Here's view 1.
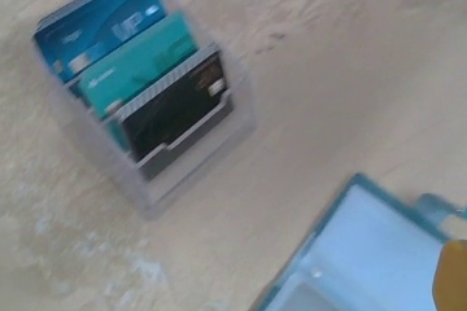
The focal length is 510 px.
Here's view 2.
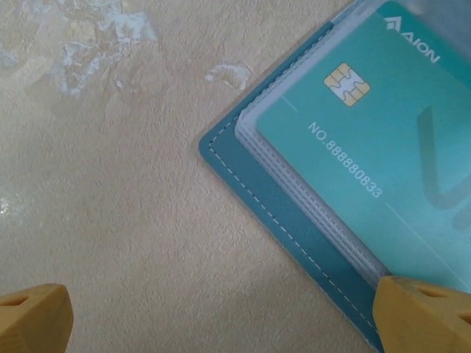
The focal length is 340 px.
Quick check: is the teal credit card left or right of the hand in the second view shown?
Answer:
Right
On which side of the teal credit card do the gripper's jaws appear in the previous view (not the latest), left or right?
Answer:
Right
